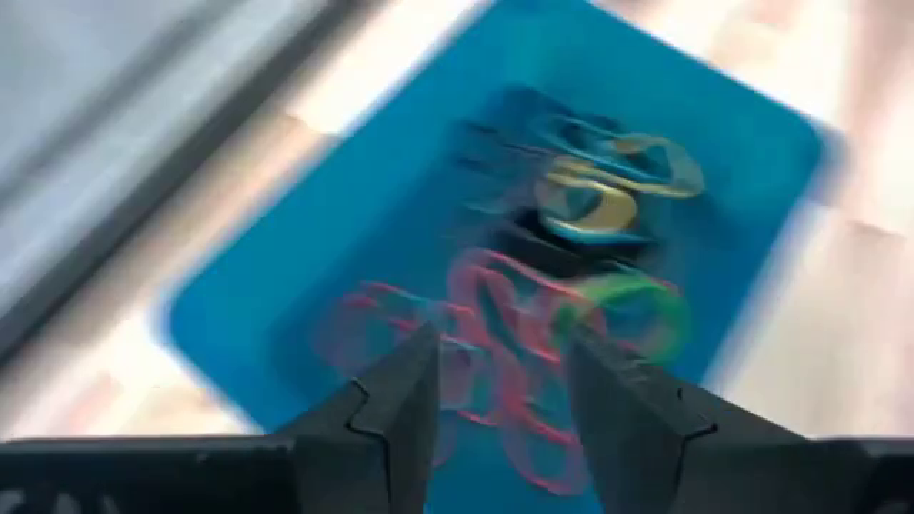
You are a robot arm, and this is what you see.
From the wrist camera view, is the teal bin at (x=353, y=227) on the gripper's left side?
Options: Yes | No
Yes

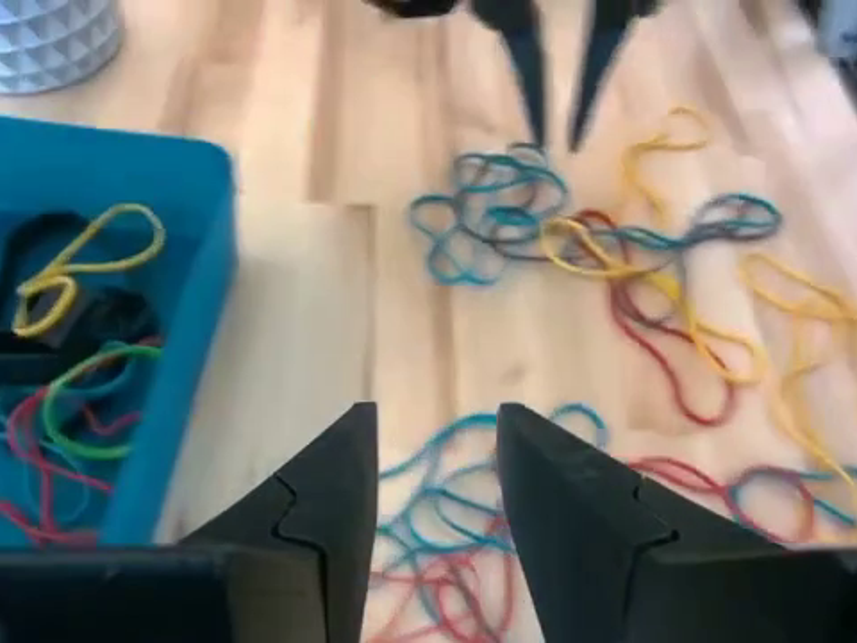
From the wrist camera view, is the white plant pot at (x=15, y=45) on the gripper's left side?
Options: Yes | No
Yes

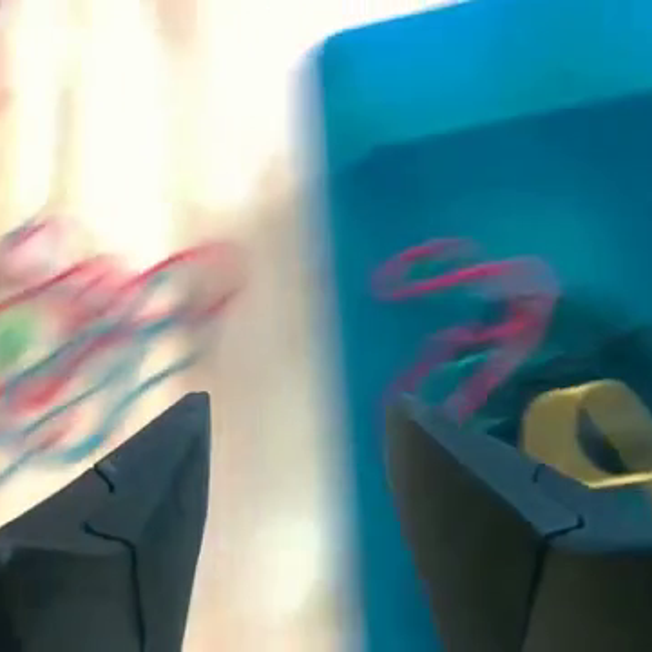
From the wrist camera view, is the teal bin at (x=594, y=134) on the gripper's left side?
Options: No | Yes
No

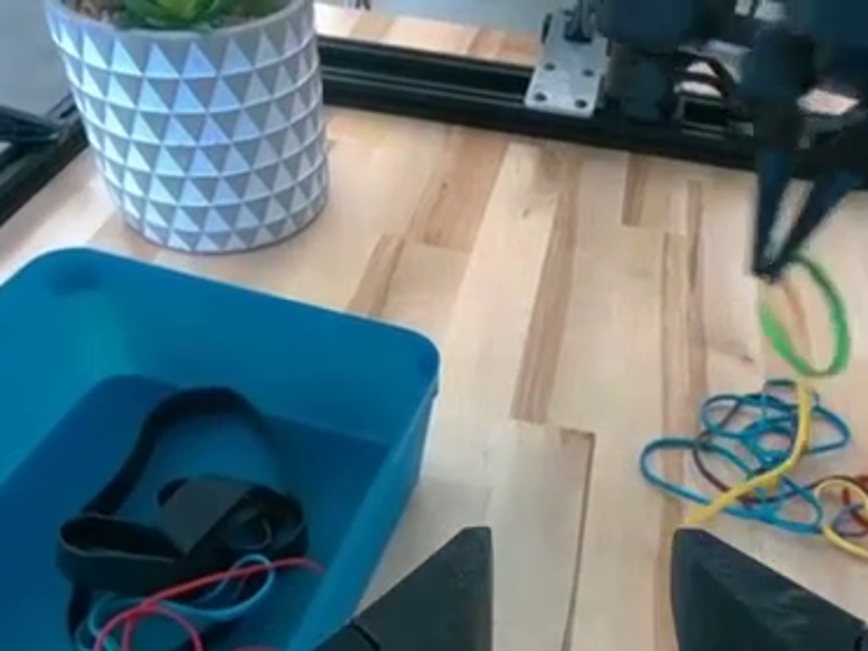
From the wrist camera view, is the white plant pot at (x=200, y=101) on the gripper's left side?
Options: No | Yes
Yes

